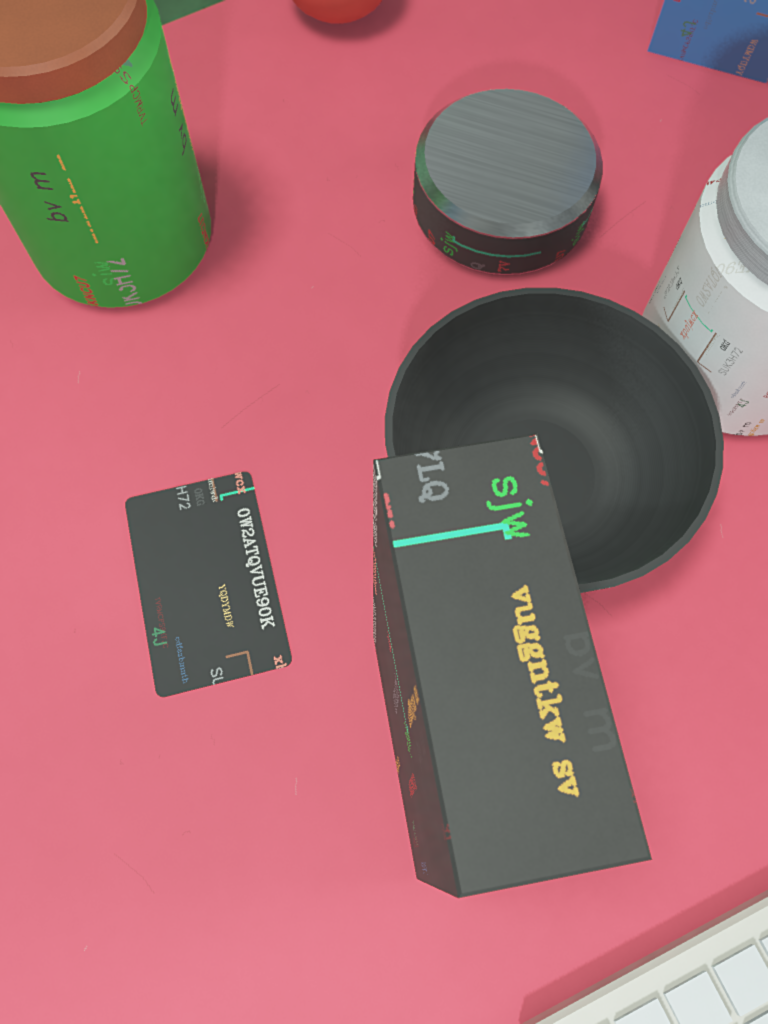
farther from lens, the box @ column 493, row 675 or the bowl @ column 585, row 413: The bowl.
3D distance between the card @ column 206, row 584 and the bowl @ column 585, row 413: 176 mm.
nearer item, the can @ column 505, row 181 vs the spot at pixel column 600, row 118: The can @ column 505, row 181.
the box @ column 493, row 675–the can @ column 505, row 181 distance: 281 mm.
range the spot at pixel column 600, row 118 to the spot at pixel column 552, row 76: 36 mm.
Euclidean the spot at pixel column 623, row 746–the spot at pixel column 540, row 50: 357 mm.
